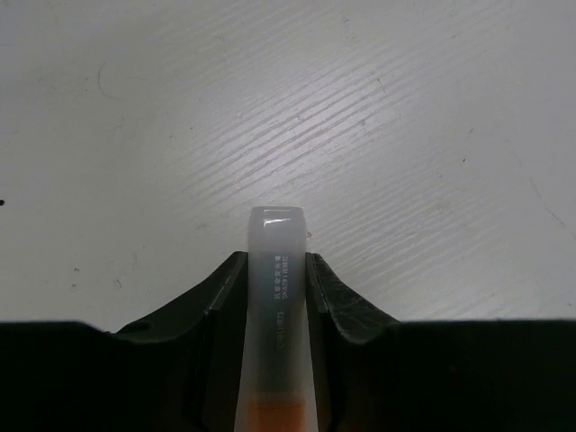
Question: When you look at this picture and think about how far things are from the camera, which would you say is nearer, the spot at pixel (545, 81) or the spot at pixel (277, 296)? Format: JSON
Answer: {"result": "spot at pixel (277, 296)"}

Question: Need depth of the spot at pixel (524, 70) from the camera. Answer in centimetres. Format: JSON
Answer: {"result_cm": 15.8}

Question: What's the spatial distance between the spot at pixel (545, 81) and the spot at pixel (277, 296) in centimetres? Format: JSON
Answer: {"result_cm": 15.3}

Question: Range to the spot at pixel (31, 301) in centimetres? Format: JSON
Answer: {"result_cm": 14.8}

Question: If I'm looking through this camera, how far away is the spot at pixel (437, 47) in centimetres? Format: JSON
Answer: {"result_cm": 15.7}

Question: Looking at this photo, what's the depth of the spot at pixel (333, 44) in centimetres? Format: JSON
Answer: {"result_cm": 15.6}

